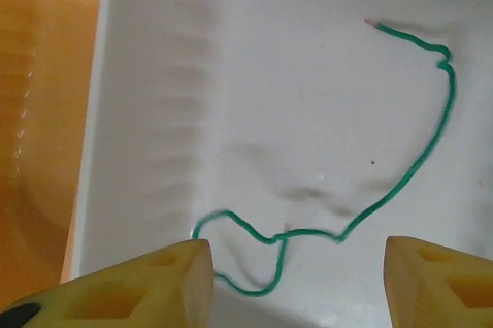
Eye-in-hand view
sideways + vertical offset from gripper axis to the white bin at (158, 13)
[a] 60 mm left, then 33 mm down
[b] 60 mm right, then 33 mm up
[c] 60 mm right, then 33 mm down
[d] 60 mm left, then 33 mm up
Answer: d
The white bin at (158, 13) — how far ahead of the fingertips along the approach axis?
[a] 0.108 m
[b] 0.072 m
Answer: a
